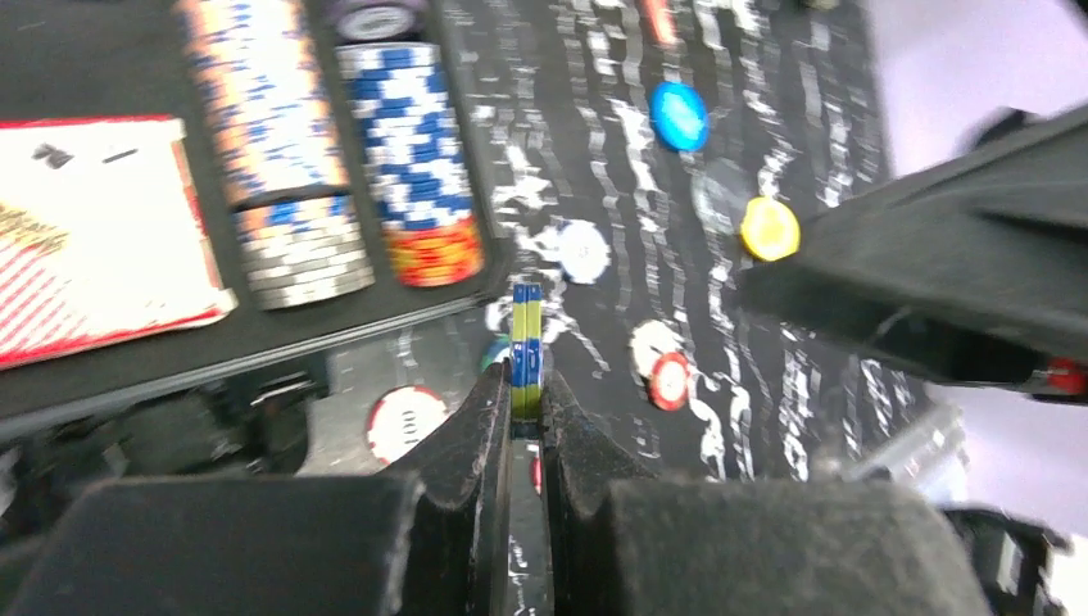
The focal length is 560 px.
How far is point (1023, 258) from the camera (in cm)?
11.4
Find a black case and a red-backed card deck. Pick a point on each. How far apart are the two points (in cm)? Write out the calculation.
Black case: pixel (153, 386), depth ≈ 17.3 cm
Red-backed card deck: pixel (90, 231), depth ≈ 16.1 cm
Gap across the image ≈ 4.8 cm
Depth gap = 17.3 − 16.1 = 1.2 cm
Total distance = √(gap across the image² + depth gap²) = √(4.8² + 1.2²) = 4.9 cm
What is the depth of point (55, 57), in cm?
16.5
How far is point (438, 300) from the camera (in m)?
0.232
